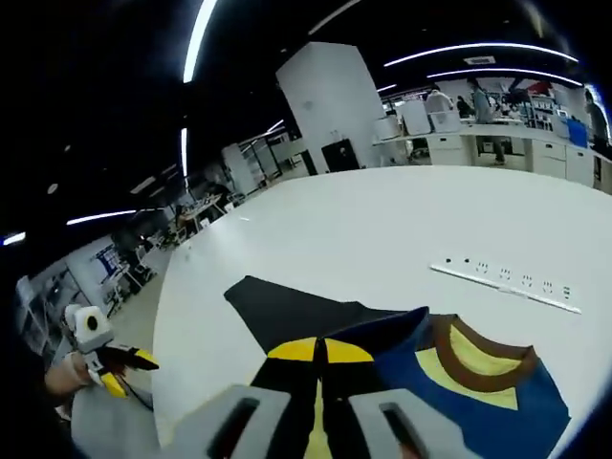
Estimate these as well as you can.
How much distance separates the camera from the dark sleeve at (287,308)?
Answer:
0.335 m
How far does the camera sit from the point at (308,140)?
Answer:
2.855 m
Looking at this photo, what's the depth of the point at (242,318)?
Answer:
0.350 m
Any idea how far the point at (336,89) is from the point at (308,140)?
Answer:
0.953 m
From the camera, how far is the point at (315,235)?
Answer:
0.544 m
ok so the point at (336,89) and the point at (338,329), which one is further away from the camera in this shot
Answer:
the point at (336,89)
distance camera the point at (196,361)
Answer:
0.277 m
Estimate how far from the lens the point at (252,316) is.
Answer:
0.345 m
